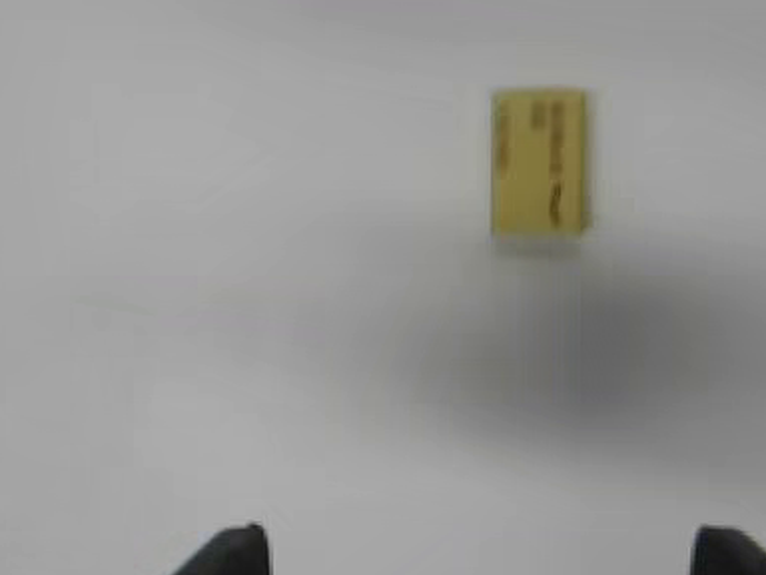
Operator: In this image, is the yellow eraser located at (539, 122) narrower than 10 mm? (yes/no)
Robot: No.
